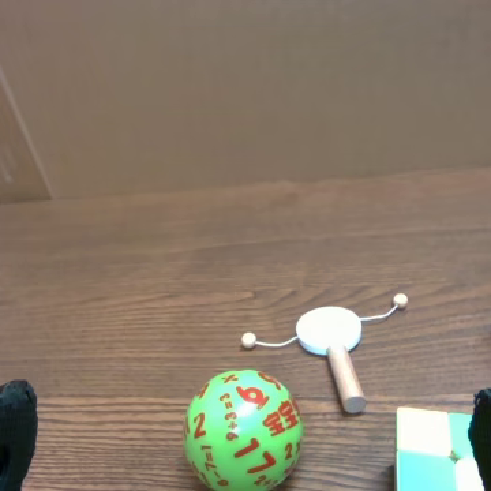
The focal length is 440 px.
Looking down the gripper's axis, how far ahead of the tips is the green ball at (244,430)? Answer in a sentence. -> The forward offset of the green ball at (244,430) from the gripper's fingertips along the approach axis is 3.3 inches.
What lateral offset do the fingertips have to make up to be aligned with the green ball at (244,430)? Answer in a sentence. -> I need to move sideways to line up with the green ball at (244,430), and the move is 0.2 inches to the left.
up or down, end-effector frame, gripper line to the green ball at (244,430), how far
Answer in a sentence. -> For the arm to point straight at the green ball at (244,430), its up/down shift in the gripper's own frame is 4.1 inches down.
